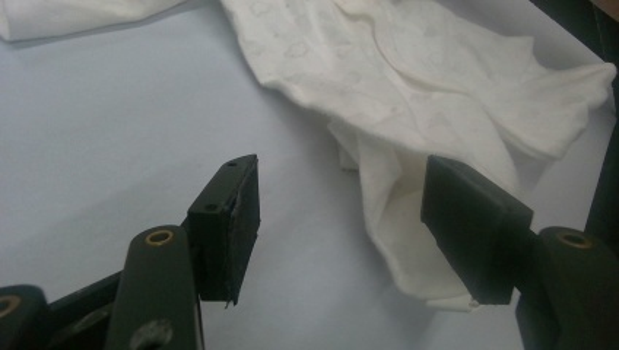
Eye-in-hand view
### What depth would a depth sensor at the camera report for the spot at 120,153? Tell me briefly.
Roughly 141 mm from the viewpoint.

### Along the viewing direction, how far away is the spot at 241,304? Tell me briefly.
129 mm from the camera.

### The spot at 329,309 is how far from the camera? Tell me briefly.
Roughly 140 mm from the viewpoint.

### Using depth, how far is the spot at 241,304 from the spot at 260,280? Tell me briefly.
It comes to 12 mm.

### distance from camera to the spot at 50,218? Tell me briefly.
Somewhere near 120 mm.

